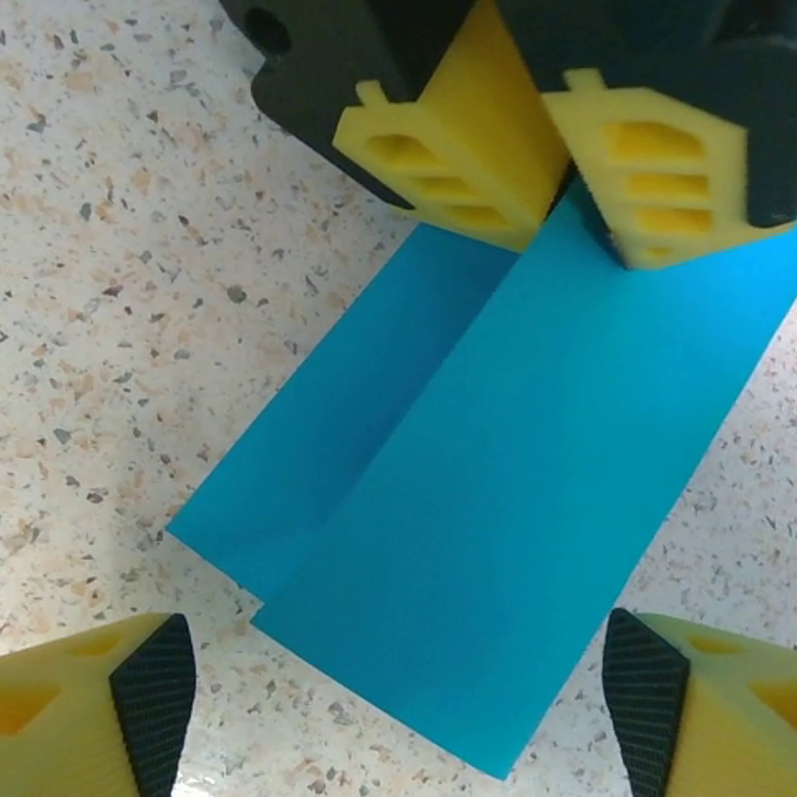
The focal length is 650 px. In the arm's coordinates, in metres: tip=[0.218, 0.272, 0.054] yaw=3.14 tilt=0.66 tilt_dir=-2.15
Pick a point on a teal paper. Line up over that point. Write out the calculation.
Teal paper: pixel (452, 593)
Where the gripper would land: (370, 625)
Gap right in the image ~ 0.015 m
Gap up in the image ~ 0.003 m
Image right, in the arm's axes = (cos(yaw), sin(yaw)) = (cos(3.14), sin(3.14)) = (-1.000, 0.002)
Image up, in the arm's axes = (-sin(yaw), cos(yaw)) = (-0.002, -1.000)
Move = gap right * image right + gap up * image up = 0.015 * (-1.000, 0.002) + 0.003 * (-0.002, -1.000) = (-0.015, -0.003) m
Target = tip + move = (0.218, 0.272) + (-0.015, -0.003) = (0.203, 0.269) m
Distance to move = sqrt((-0.015)**2 + (-0.003)**2) = 0.015 m
Lined up to begin with (within 0.02 m)? 0.015 < 0.02, so yes
